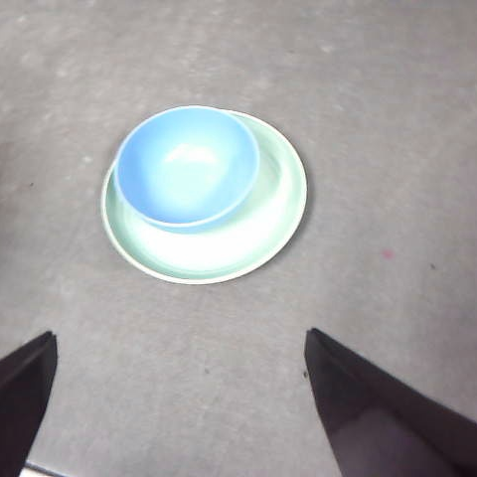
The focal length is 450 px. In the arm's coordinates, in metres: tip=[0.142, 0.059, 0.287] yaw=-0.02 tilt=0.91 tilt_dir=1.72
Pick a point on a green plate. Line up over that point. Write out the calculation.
Green plate: at (252, 243)
Going straight down, the gripper lands at: (250, 445)
Offset right in the image ≈ 0.016 m
Offset up in the image ≈ 0.171 m
Image right, in the arm's axes = (cos(yaw), sin(yaw)) = (cos(-0.02), sin(-0.02)) = (1.000, -0.020)
Image up, in the arm's axes = (-sin(yaw), cos(yaw)) = (0.020, 1.000)
Move = offset right × image right + offset up × image up = 0.016 × (1.000, -0.020) + 0.171 × (0.020, 1.000) = (0.019, 0.171) m
Target = tip + move = (0.142, 0.059) + (0.019, 0.171) = (0.161, 0.230) m
Distance to move = √(0.019² + 0.171²) = 0.172 m
Lined up already (within 0.02 m)? 0.172 ≥ 0.02, so no
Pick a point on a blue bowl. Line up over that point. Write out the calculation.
Blue bowl: at (187, 167)
Going straight down, the gripper lands at: (250, 445)
Offset right in the image ≈ -0.047 m
Offset up in the image ≈ 0.271 m
Image right, in the arm's axes = (cos(yaw), sin(yaw)) = (cos(-0.02), sin(-0.02)) = (1.000, -0.020)
Image up, in the arm's axes = (-sin(yaw), cos(yaw)) = (0.020, 1.000)
Move = offset right × image right + offset up × image up = -0.047 × (1.000, -0.020) + 0.271 × (0.020, 1.000) = (-0.042, 0.272) m
Target = tip + move = (0.142, 0.059) + (-0.042, 0.272) = (0.100, 0.331) m
Distance to move = √((-0.042)² + 0.272²) = 0.275 m
Lined up already (within 0.02 m)? 0.275 ≥ 0.02, so no
